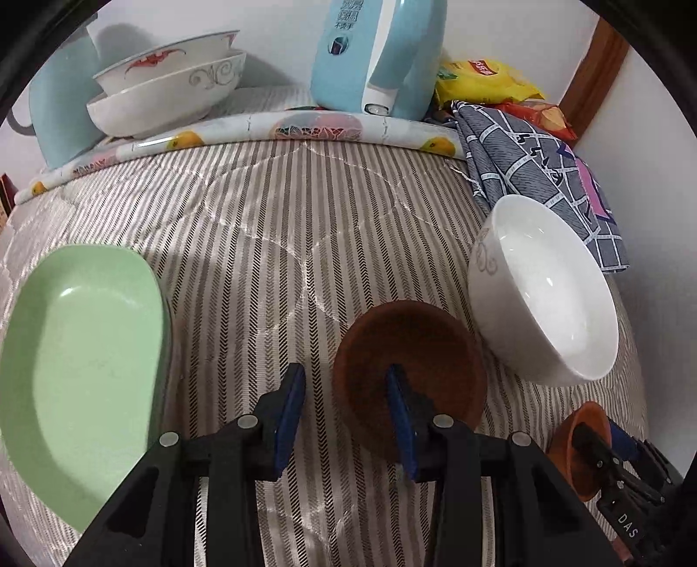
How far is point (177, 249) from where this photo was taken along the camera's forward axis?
145 millimetres

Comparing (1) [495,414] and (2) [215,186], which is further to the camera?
(2) [215,186]

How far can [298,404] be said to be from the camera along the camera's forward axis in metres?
0.102

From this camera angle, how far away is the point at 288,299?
0.472ft

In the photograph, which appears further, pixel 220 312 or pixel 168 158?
pixel 168 158

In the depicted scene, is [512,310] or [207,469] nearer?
[207,469]

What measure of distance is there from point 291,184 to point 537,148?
10.40 inches

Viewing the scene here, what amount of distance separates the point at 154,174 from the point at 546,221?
0.320 metres

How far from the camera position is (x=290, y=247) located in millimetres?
159

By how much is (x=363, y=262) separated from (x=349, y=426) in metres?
0.099

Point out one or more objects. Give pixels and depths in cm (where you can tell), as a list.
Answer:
- light blue kettle (375, 57)
- green plate (83, 362)
- dark brown saucer (410, 353): 12.6 cm
- large white bowl (545, 288): 15.4 cm

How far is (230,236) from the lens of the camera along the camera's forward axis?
0.156m

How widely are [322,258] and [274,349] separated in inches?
2.41

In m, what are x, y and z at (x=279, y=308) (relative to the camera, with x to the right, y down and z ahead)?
(-0.035, 0.003, 0.140)

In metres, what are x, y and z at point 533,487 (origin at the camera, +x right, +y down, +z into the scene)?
(0.050, 0.049, 0.044)

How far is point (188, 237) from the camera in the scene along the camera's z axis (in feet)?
0.494

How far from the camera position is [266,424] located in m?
0.078

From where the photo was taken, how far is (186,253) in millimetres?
145
